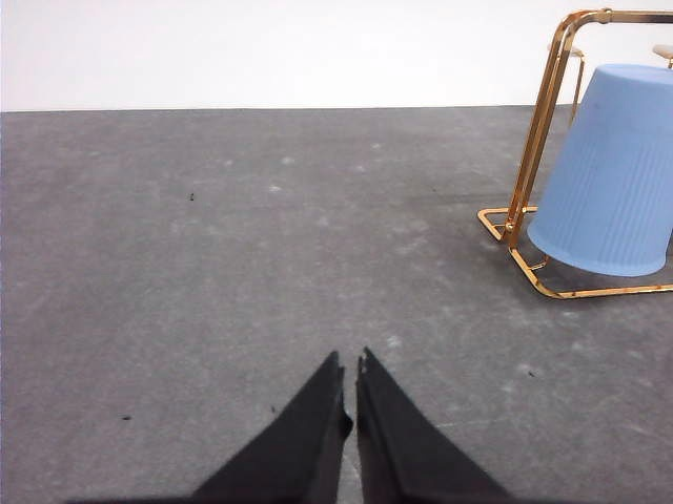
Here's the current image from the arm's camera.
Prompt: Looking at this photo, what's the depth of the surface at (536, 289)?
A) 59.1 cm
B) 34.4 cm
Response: B) 34.4 cm

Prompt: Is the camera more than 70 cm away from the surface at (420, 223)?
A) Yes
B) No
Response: B) No

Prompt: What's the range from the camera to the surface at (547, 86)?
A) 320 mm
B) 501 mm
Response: A) 320 mm

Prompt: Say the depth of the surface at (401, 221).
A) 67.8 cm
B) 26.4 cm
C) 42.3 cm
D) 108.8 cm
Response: C) 42.3 cm

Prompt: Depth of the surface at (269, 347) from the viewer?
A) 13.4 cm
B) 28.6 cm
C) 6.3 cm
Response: B) 28.6 cm

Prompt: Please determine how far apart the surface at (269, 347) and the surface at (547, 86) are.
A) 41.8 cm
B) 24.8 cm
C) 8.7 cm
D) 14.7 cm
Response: B) 24.8 cm

